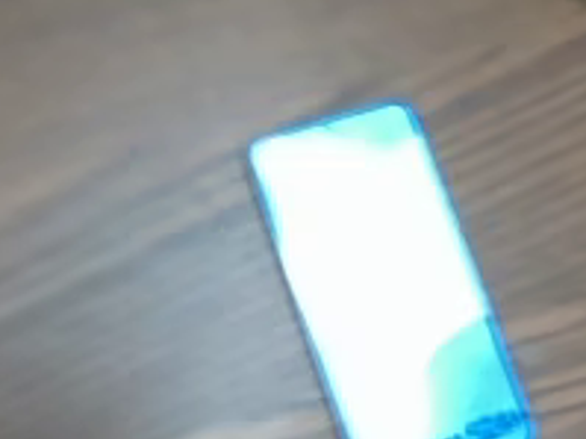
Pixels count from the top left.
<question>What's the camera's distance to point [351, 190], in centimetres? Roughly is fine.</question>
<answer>41 cm</answer>
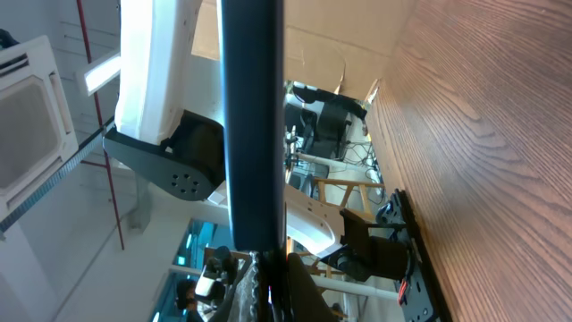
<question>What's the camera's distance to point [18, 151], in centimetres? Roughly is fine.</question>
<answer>216 cm</answer>
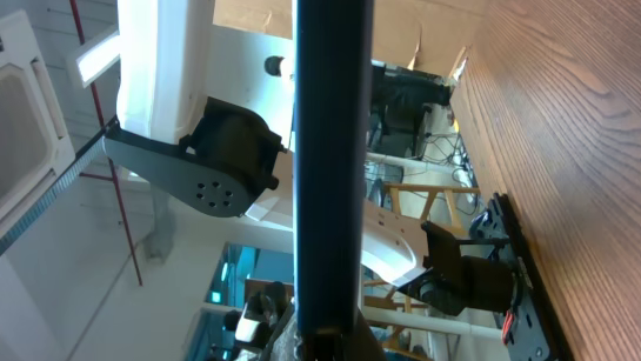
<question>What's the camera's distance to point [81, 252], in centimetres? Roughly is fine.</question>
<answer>390 cm</answer>
